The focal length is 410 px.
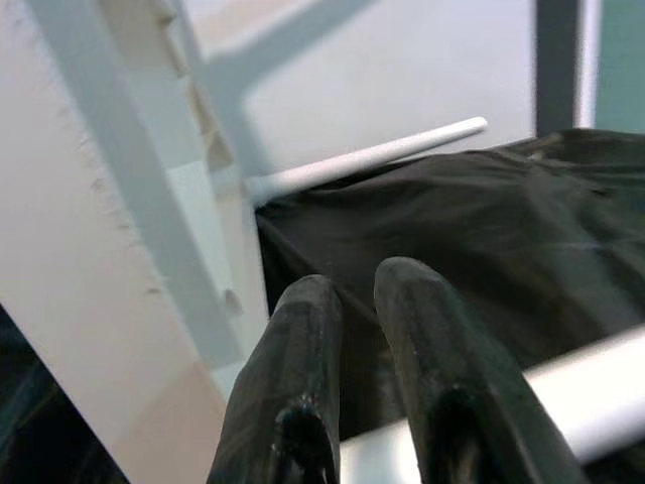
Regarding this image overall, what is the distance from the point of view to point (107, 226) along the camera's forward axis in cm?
10.9

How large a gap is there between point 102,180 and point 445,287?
0.089 meters

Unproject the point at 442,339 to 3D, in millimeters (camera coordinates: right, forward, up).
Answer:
(19, 65, -16)

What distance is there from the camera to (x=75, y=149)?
0.335 feet

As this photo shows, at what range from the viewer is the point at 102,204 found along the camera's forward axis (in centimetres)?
10.7

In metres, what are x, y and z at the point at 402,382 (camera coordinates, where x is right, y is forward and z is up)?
(0.013, 0.069, -0.025)

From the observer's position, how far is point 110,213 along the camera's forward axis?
0.355ft

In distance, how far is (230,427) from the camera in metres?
0.060

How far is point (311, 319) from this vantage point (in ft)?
0.238

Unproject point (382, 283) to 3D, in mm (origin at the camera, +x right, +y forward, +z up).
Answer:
(13, 86, -10)

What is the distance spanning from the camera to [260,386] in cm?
6.2

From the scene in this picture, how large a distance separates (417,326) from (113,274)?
0.087 m

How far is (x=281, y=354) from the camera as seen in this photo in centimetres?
6.6

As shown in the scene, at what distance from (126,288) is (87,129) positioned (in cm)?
4.4

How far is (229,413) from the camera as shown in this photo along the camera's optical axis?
0.063m
